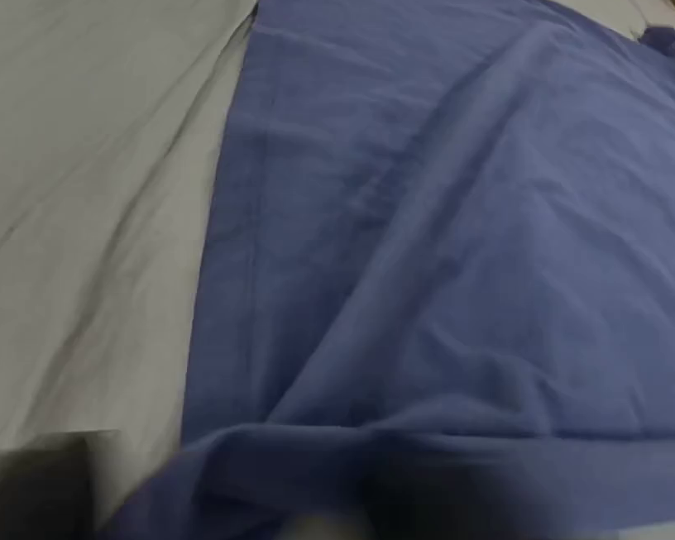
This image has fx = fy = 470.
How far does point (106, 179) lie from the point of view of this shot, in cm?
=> 16.4 centimetres.
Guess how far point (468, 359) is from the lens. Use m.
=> 0.169 metres.
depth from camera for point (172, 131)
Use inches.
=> 7.4 inches.
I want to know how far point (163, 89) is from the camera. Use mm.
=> 201 millimetres.
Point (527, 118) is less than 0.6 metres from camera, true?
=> Yes.
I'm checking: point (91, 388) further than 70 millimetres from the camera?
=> Yes.
